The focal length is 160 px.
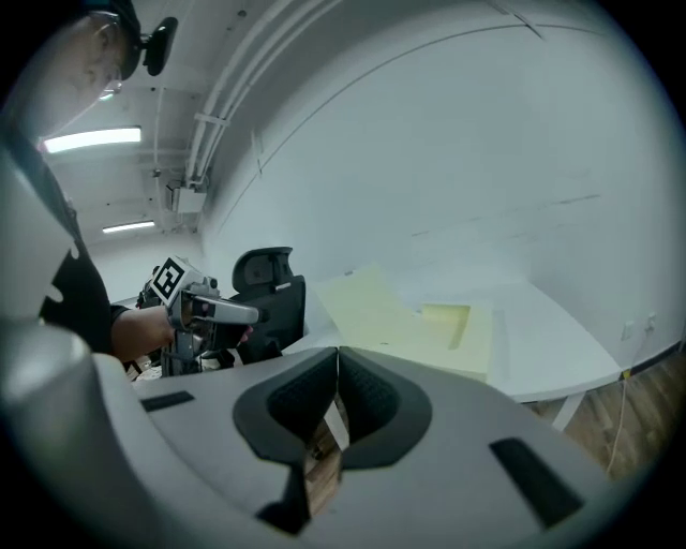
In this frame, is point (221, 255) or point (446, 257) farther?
point (221, 255)

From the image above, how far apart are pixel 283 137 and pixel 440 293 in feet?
5.568

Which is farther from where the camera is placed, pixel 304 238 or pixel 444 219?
pixel 304 238

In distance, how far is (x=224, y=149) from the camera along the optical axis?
1.989 metres

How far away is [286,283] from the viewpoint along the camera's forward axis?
2.340 ft

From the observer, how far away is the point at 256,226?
1.651m

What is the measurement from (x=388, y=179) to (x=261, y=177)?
136.7 centimetres

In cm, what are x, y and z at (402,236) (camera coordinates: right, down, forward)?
(31.5, -18.1, 79.3)

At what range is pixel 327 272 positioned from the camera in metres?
1.154

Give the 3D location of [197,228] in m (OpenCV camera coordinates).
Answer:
(-4.106, -1.226, 3.680)

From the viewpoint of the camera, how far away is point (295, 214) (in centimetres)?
124.3

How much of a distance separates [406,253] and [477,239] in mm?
342

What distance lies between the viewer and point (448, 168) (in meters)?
0.589

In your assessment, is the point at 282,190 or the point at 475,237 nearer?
the point at 475,237

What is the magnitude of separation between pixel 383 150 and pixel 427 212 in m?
0.419

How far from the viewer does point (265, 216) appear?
59.49 inches

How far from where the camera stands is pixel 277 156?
4.104ft

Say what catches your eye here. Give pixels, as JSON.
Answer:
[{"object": "folder", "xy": [398, 317]}]
